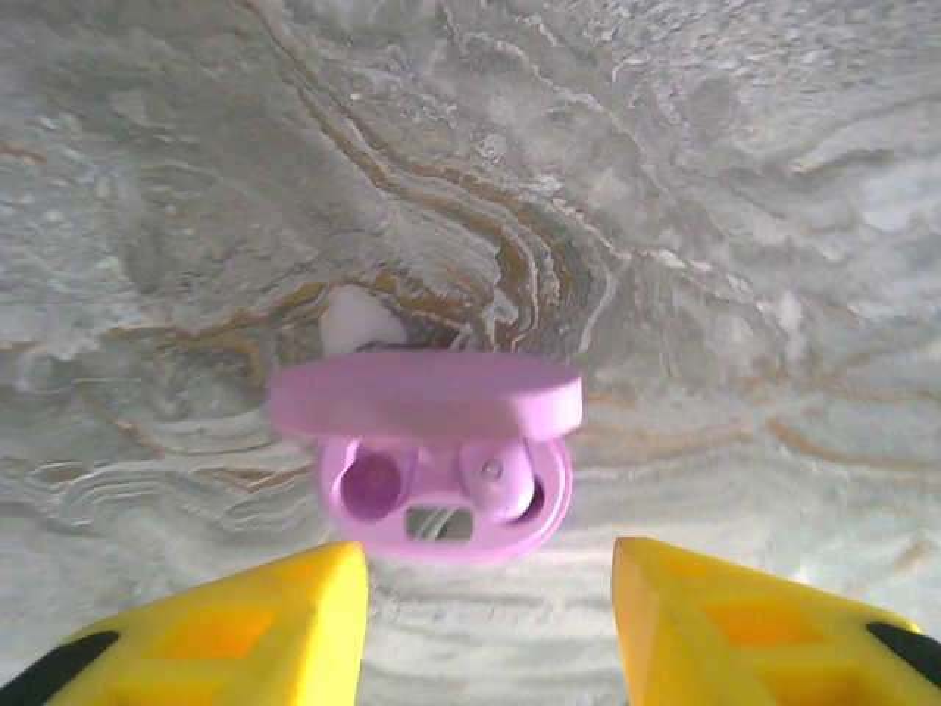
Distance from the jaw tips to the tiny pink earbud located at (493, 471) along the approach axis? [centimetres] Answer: Close to 3.4 cm.
